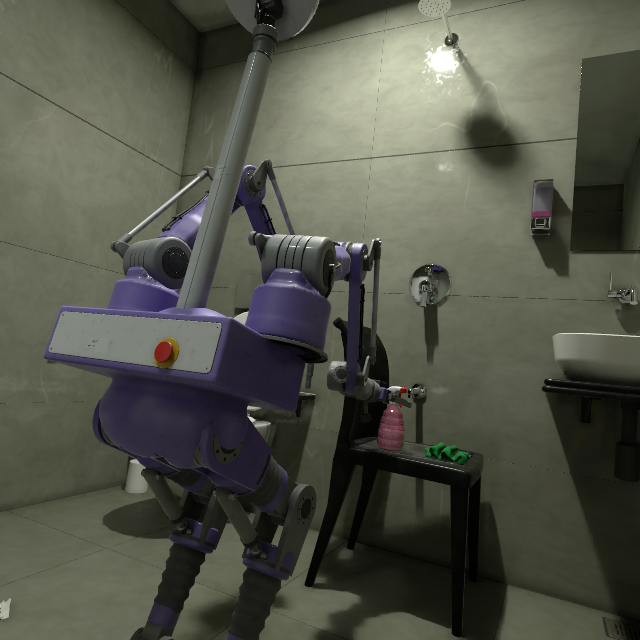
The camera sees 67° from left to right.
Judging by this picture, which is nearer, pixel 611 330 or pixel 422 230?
pixel 611 330

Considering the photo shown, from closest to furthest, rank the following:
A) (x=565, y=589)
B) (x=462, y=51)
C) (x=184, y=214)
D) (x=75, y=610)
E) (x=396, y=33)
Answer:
(x=184, y=214) → (x=75, y=610) → (x=565, y=589) → (x=462, y=51) → (x=396, y=33)

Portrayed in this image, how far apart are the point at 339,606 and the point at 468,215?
4.741 feet

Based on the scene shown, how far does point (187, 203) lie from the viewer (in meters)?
2.564

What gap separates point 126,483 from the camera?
2.272 meters

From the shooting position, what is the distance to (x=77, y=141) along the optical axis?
204.8 cm

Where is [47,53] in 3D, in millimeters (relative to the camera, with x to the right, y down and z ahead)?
(-1076, -1052, 1910)

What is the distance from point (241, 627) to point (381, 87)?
6.817 feet

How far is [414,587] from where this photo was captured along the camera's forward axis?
1.583 metres

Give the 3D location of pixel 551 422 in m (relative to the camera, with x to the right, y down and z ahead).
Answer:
(0.810, 0.359, 1.693)

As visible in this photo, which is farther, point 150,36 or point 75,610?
point 150,36

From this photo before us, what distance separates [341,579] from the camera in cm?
158.3

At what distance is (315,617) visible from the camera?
132.9 cm

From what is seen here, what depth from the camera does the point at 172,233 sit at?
3.498 feet

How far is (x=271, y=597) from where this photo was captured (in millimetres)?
969

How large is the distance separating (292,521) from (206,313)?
1.567 feet

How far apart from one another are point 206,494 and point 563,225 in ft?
4.962

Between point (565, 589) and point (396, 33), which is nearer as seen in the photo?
point (565, 589)

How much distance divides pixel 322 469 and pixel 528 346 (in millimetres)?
961

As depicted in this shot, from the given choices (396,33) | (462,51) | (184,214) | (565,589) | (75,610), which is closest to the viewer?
(184,214)

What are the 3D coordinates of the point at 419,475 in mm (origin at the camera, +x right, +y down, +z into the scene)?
(291, 454, 1413)

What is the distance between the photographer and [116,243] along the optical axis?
3.435ft

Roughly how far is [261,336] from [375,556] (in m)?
1.375
